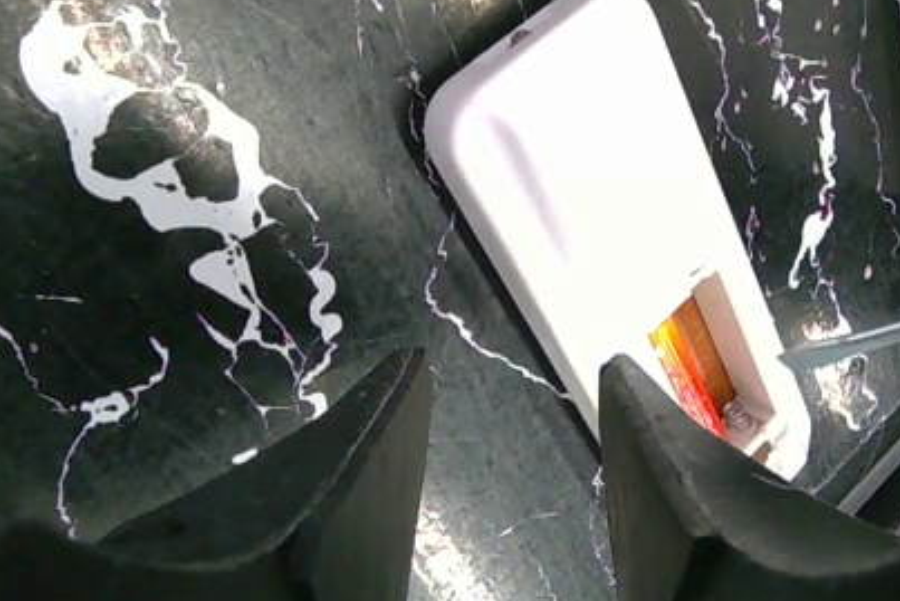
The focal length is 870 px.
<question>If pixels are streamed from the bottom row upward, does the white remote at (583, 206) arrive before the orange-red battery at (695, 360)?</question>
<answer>no</answer>
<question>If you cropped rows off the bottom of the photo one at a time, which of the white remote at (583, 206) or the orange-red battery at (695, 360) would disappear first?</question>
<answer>the orange-red battery</answer>
